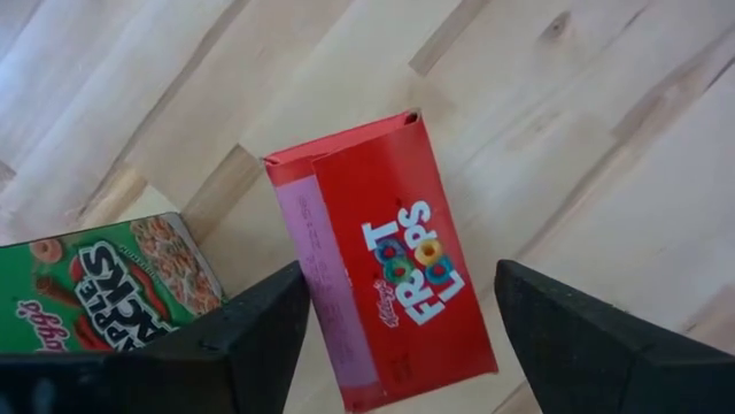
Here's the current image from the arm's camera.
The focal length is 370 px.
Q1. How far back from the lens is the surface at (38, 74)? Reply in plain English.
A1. Somewhere near 21.2 cm.

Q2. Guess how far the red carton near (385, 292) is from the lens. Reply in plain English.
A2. I'd say 9.4 cm.

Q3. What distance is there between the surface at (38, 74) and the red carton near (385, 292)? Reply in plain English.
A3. Just about 24.9 cm.

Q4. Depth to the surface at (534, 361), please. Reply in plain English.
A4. 8.6 cm.

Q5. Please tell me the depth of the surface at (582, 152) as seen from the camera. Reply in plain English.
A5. It's about 20.9 cm away.

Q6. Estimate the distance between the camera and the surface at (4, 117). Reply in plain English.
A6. 21.6 cm from the camera.

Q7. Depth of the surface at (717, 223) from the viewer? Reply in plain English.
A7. Close to 21.1 cm.

